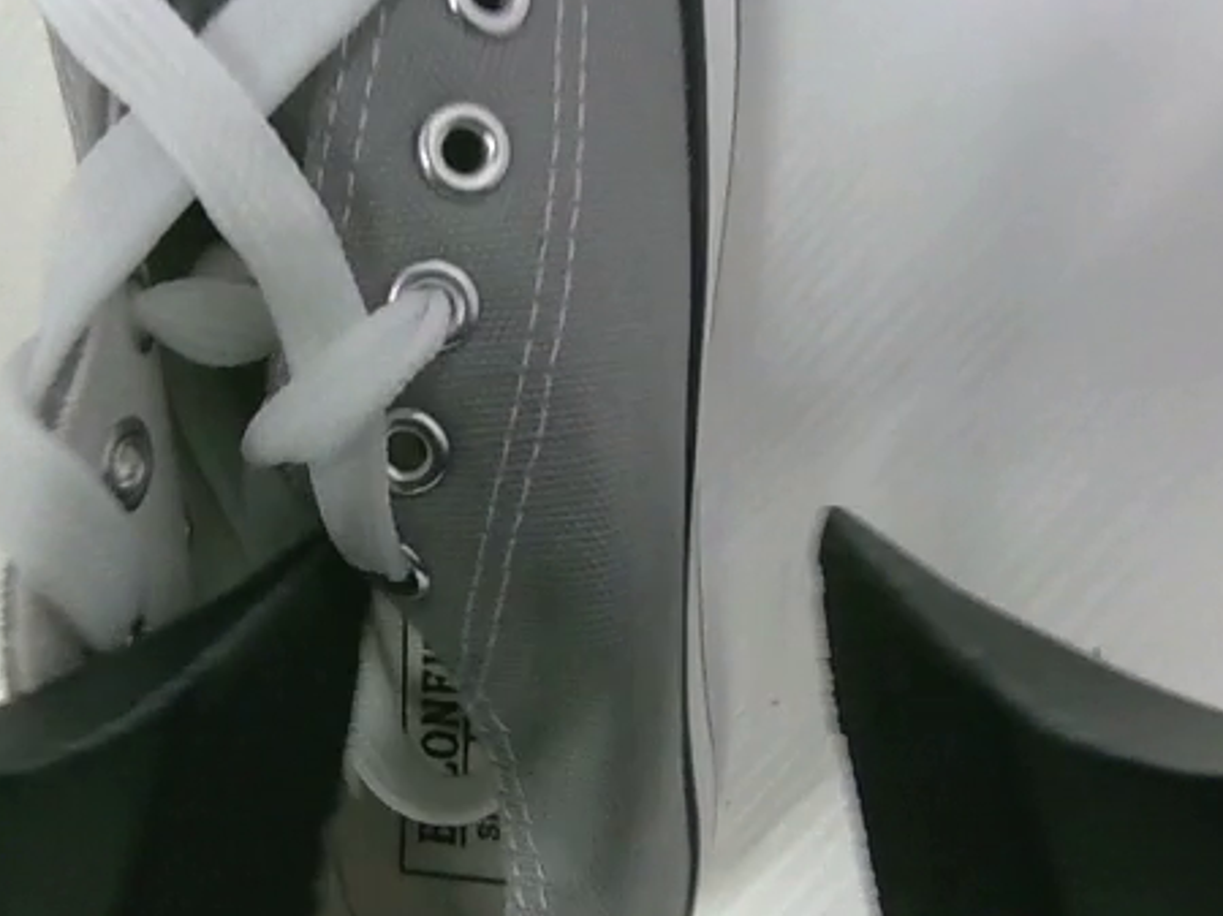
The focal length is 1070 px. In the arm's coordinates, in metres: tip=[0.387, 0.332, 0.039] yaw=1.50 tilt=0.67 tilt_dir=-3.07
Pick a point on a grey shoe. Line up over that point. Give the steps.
Grey shoe: at (509, 129)
Where the gripper would land: (590, 538)
Offset right in the picture ≈ -0.005 m
Offset up in the picture ≈ 0.055 m
Picture right, in the arm's axes = (cos(yaw), sin(yaw)) = (cos(1.50), sin(1.50)) = (0.071, 0.997)
Picture up, in the arm's axes = (-sin(yaw), cos(yaw)) = (-0.997, 0.071)
Move = offset right × picture right + offset up × picture up = -0.005 × (0.071, 0.997) + 0.055 × (-0.997, 0.071) = (-0.055, -0.001) m
Goal = tip + move = (0.387, 0.332) + (-0.055, -0.001) = (0.332, 0.331) m
Distance to move = √((-0.055)² + (-0.001)²) = 0.055 m
Lined up before the move (within 0.02 m)? 0.055 ≥ 0.02, so no
